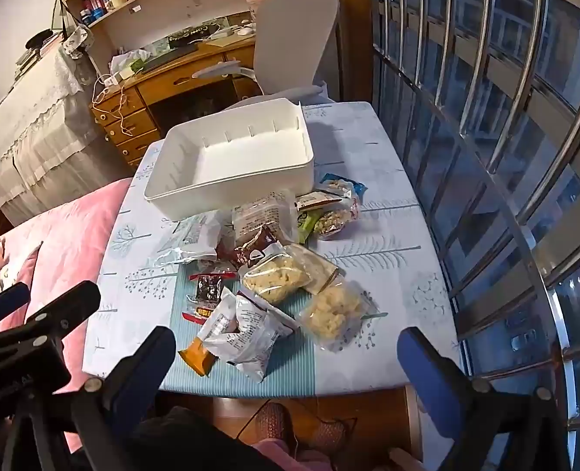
From where this photo was taken, how far away is the spot at (474, 241) (cm)? Digits only. -> 47.5
Judging by depth only, is the spot at (124, 158) nearer to the viewer than the spot at (204, 382)? -> no
distance from the spot at (124, 158) to the spot at (338, 311) (cm)? Digits only. -> 173.6
Roughly how much farther back than the spot at (338, 311) is the spot at (438, 231) (cm)? Digits only. -> 32.8
Say the depth of the spot at (269, 295). Measure in cm. Digits only. -> 35.6
Please tell me the depth of the spot at (339, 410) as seen from the camera. Measure in cm. Digits only. -> 80.0
Estimate how far the spot at (438, 231) lies from the spot at (204, 382) in the physical scene. Measure in cm. Digits only. -> 66.6
